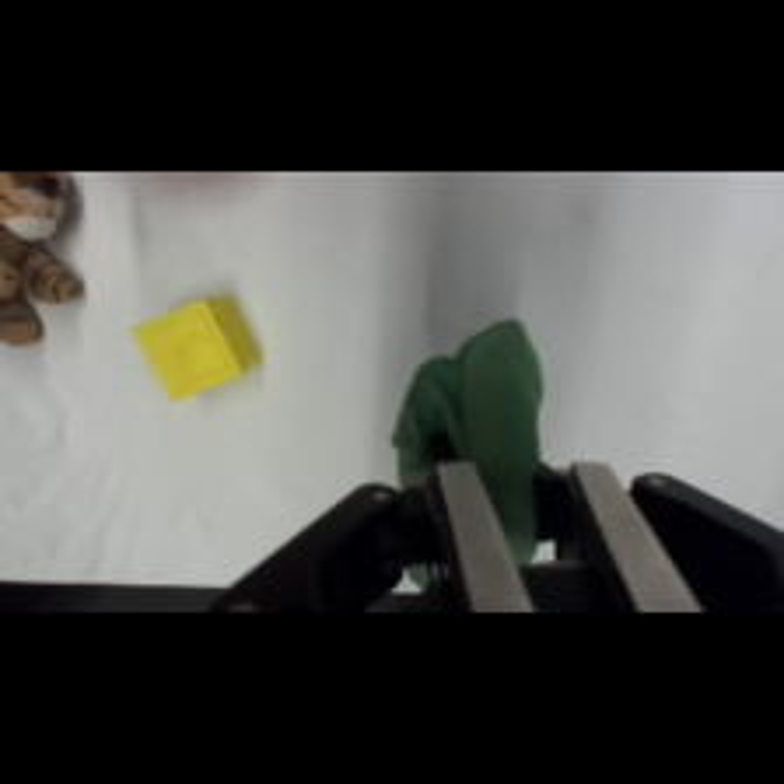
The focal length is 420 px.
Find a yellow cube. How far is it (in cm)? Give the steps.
Pixel: (208, 344)
Opposite edges: (182, 314), (217, 383)
Apparent size = sqrt((217 - 182)**2 + (383 - 314)**2) = 77 px
Physical size ~ 5.1 cm
Depth = focal length * physical size / apparent size = 420 * 5.1 / 77 = 27.8 cm
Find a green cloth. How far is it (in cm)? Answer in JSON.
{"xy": [484, 404], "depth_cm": 13.1}
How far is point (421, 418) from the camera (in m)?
0.141
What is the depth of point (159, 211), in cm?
30.7
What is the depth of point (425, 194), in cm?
31.0
